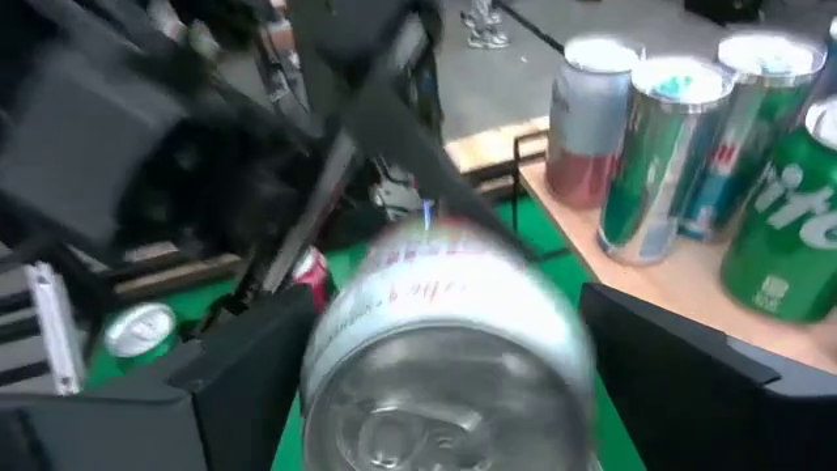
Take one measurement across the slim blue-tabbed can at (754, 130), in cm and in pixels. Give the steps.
True span ≈ 11.6 cm
Endpoints: (737, 213), (776, 31)
Apparent span = √((776 - 737)² + (213 - 31)²) = 186 px
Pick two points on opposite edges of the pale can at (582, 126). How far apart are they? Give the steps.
True span ≈ 13.4 cm
Endpoints: (563, 203), (607, 34)
Apparent span = √((607 - 563)² + (203 - 34)²) = 175 px
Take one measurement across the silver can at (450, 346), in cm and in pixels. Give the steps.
True span ≈ 5.3 cm
Endpoints: (309, 346), (590, 346)
Apparent span = 590 - 309 = 281 px
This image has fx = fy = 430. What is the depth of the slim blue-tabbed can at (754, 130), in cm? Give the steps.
Distance = focal length · true span / apparent span = 430 · 11.6 / 186 = 26.8 cm
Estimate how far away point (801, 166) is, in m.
0.211
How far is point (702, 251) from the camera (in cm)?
31.3
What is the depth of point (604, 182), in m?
0.342
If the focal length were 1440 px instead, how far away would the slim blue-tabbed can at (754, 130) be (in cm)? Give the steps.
Distance = focal length · true span / apparent span = 1440 · 11.6 / 186 = 89.8 cm
